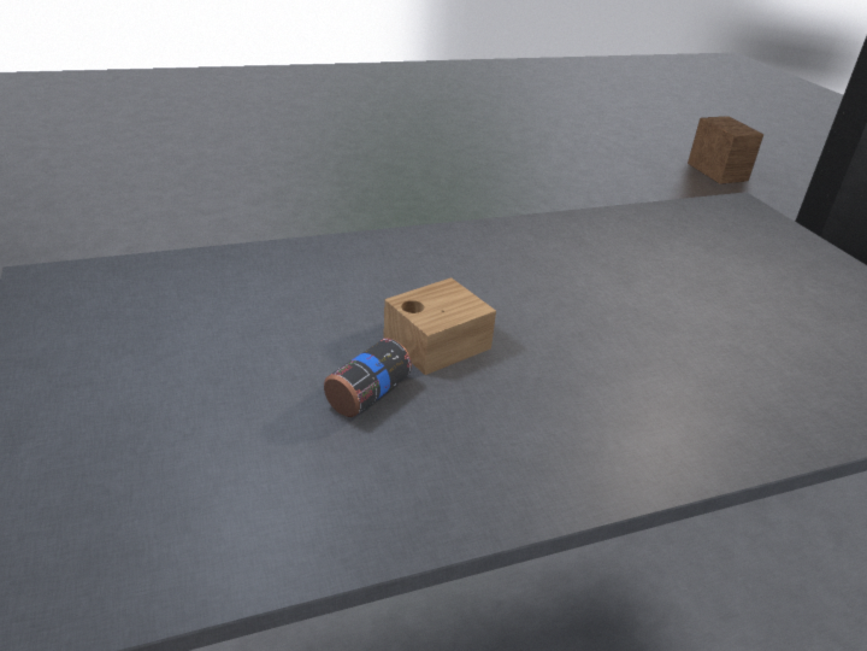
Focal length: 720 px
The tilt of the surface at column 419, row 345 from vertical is 0 degrees.
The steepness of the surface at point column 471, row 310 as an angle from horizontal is 0 degrees.
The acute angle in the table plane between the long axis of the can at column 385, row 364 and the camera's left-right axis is 53 degrees.
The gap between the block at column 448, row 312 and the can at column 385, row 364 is 1.1 inches.
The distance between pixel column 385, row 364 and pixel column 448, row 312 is 5.8 inches.
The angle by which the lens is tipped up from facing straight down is 56 degrees.
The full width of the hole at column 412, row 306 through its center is 1.4 inches.
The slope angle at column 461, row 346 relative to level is 90 degrees.
